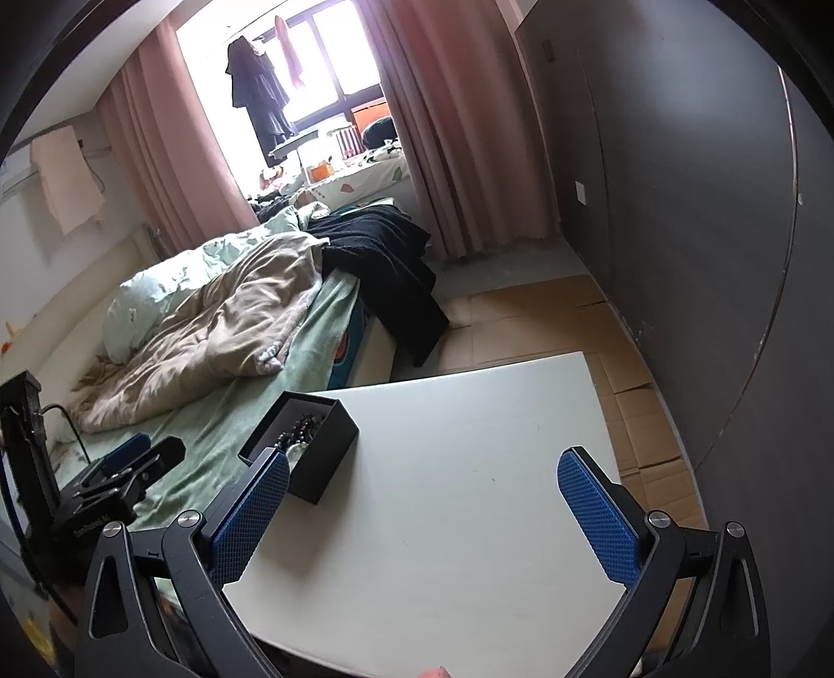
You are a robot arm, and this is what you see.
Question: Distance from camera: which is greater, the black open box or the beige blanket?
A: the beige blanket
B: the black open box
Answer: A

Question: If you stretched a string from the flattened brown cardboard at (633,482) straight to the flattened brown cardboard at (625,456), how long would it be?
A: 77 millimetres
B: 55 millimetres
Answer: A

